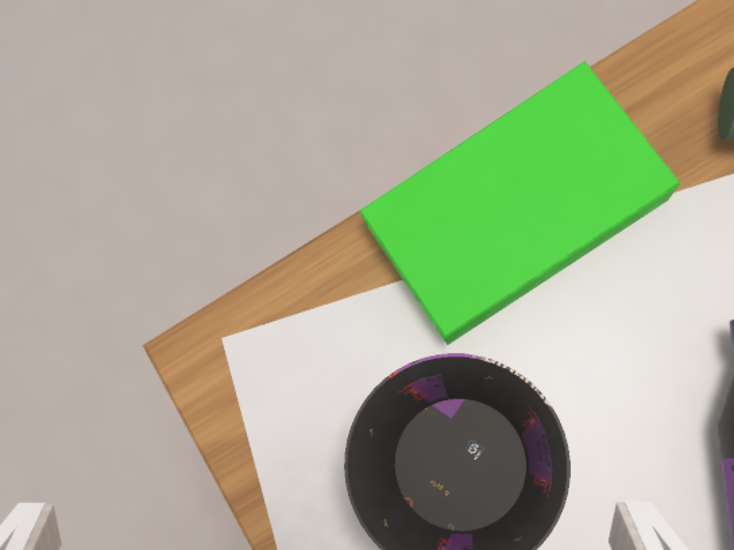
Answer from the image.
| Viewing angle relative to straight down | 15 degrees |
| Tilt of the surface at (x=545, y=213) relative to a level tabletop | 0 degrees |
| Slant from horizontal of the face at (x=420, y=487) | 0 degrees |
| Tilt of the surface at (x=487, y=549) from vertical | 9 degrees |
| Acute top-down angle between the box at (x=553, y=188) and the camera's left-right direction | 33 degrees |
